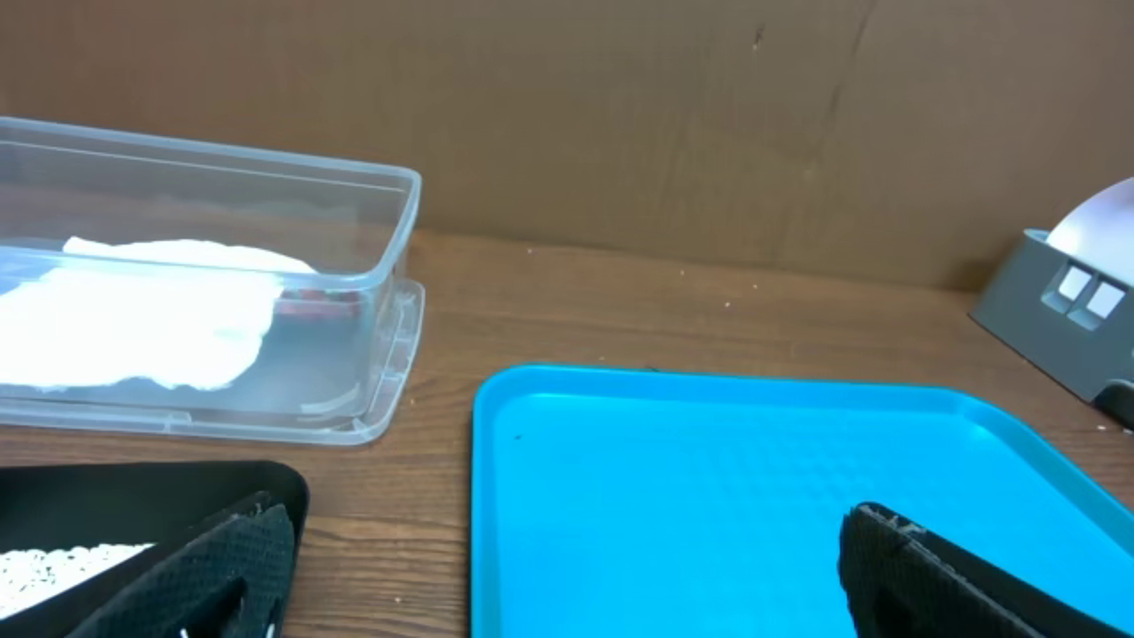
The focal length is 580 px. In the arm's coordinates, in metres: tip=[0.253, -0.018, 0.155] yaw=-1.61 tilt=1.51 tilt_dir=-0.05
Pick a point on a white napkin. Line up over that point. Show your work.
White napkin: pixel (100, 328)
Where the gripper would land: below the image
Error right in the image: about -0.223 m
Error up in the image: about 0.184 m
Image right, in the arm's axes = (cos(yaw), sin(yaw)) = (cos(-1.61), sin(-1.61)) = (-0.039, -0.999)
Image up, in the arm's axes = (-sin(yaw), cos(yaw)) = (0.999, -0.039)
Move = error right * image right + error up * image up = -0.223 * (-0.039, -0.999) + 0.184 * (0.999, -0.039) = (0.193, 0.216) m
Target = tip + move = (0.253, -0.018) + (0.193, 0.216) = (0.446, 0.198) m
Length of the move = sqrt(0.193^2 + 0.216^2) = 0.290 m
Already lined up (within 0.02 m)? 0.290 >= 0.02, so no
